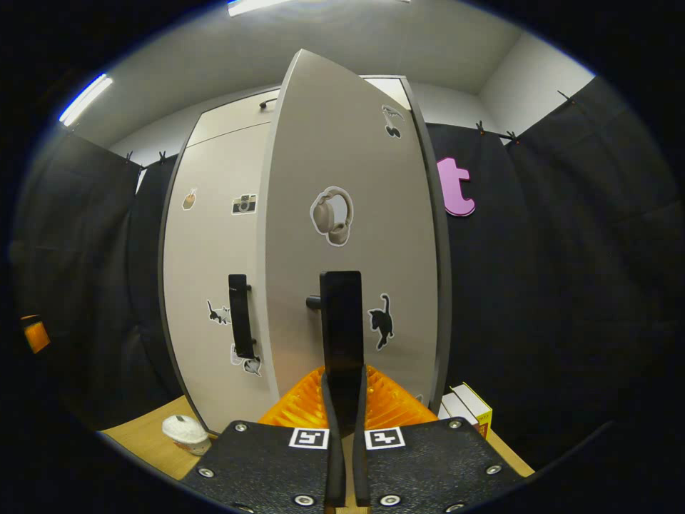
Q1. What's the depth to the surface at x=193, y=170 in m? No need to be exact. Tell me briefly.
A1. The camera is 0.32 m from the surface at x=193, y=170.

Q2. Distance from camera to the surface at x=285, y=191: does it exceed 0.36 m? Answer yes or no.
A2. No.

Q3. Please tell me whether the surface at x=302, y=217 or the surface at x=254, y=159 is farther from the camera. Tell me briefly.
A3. The surface at x=254, y=159, by depth.

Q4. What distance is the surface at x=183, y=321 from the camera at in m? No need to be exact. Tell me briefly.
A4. It's roughly 0.29 m from the lens.

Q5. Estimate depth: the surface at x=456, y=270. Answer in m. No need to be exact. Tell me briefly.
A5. That's 0.87 m.

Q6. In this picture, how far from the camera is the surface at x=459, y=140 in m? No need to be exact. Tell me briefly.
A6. 0.91 m or so.

